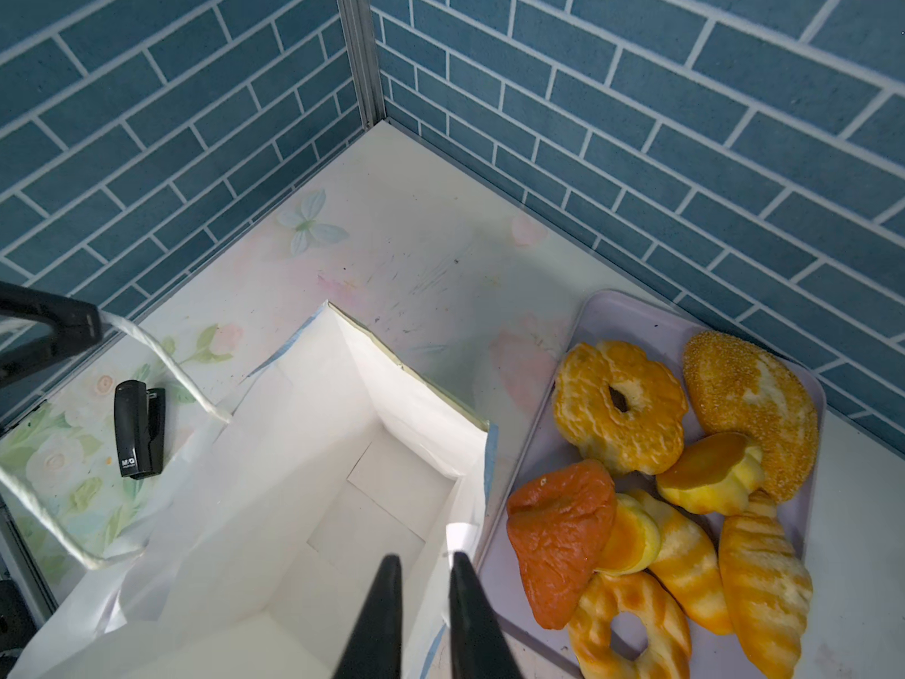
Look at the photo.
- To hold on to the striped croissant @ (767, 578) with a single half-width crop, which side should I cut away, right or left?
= left
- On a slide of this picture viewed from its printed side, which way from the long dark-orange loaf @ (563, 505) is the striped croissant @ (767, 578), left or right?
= right
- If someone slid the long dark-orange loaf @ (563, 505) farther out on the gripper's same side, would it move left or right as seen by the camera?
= right
